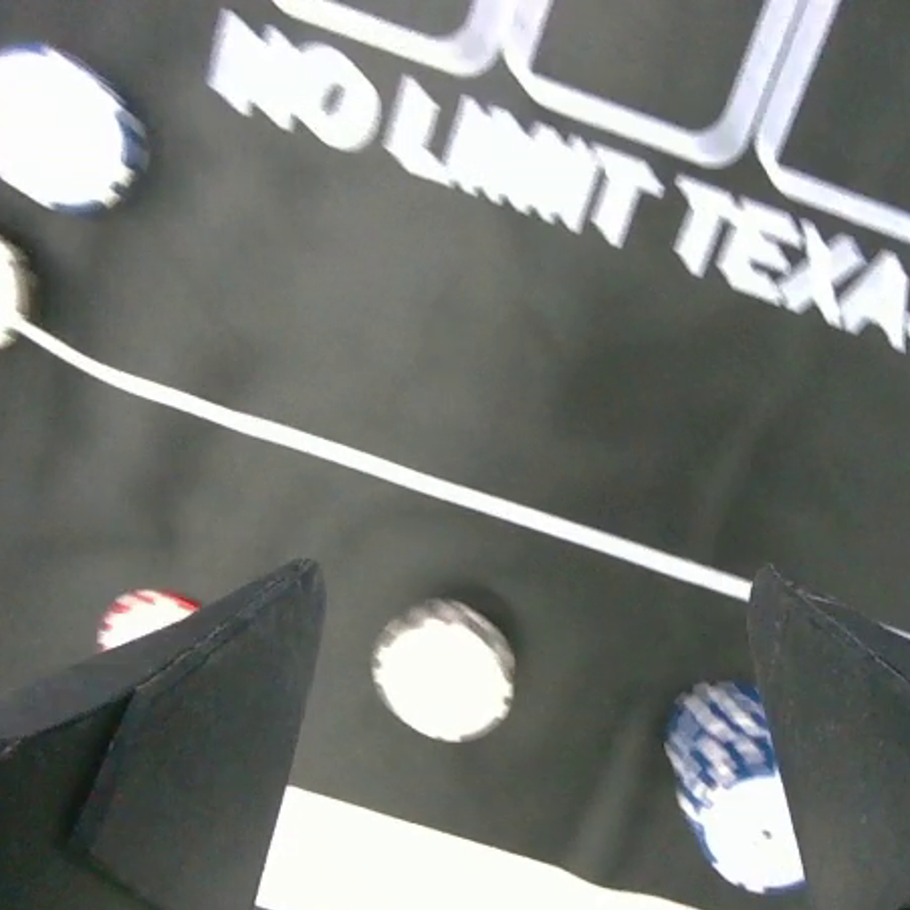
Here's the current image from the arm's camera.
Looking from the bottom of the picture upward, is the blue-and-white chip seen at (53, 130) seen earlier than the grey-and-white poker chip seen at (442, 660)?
no
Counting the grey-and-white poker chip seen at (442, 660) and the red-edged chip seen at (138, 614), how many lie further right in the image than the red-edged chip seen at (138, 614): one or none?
one
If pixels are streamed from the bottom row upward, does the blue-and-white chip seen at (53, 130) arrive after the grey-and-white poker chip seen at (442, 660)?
yes
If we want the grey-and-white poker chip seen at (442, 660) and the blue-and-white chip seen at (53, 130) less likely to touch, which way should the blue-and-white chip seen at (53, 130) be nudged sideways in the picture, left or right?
left
